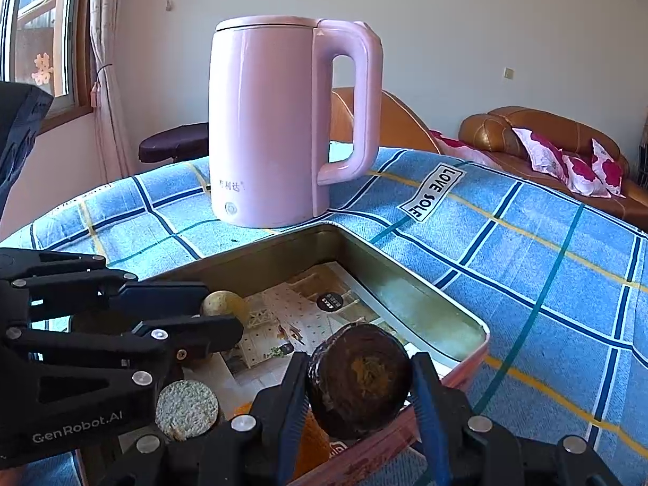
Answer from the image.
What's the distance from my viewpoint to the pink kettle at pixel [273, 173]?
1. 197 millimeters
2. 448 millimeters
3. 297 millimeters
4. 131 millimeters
3
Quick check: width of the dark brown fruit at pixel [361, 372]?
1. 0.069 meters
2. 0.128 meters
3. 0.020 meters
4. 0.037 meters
4
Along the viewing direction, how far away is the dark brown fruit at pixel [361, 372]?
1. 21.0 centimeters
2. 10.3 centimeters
2
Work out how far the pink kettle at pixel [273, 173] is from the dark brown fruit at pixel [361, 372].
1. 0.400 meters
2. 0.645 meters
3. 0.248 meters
3
